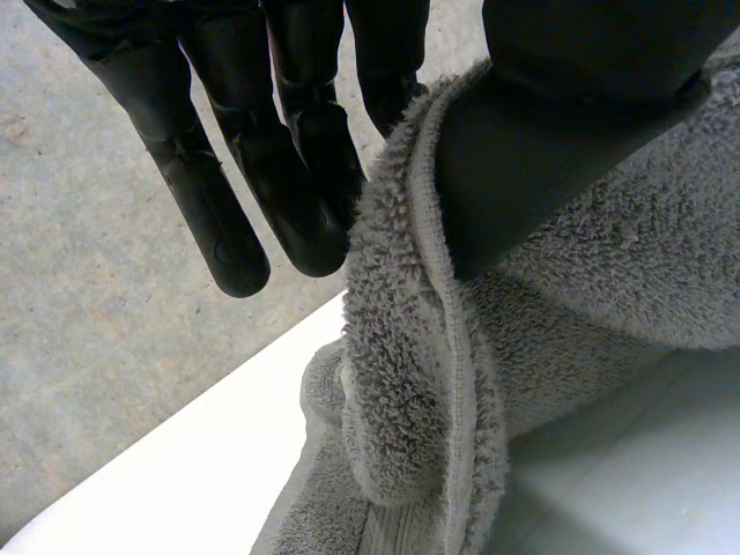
(1) Is the surface at x=161, y=219 more distant from the camera than 1m?
Solution: no
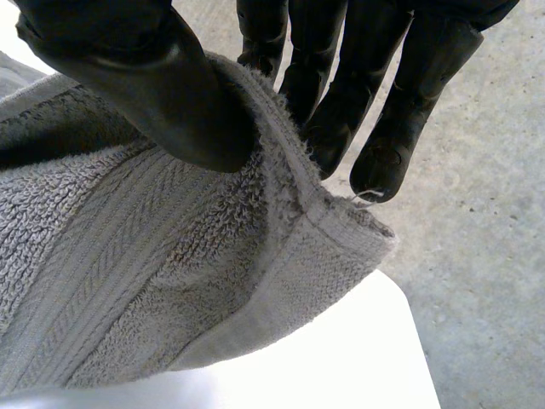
(2) Is the surface at x=544, y=325 more distant from the camera than 0.3m?
Solution: yes
